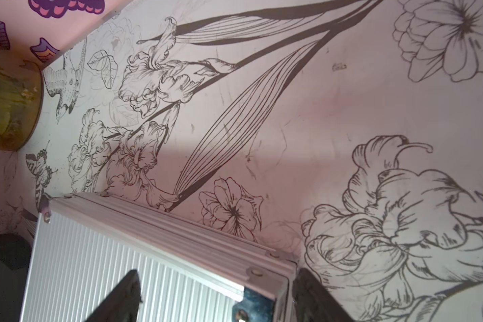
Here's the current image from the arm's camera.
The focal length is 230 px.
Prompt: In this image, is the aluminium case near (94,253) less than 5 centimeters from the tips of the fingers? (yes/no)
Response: no

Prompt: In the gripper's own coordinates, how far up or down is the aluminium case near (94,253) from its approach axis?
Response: down 4.7 centimeters

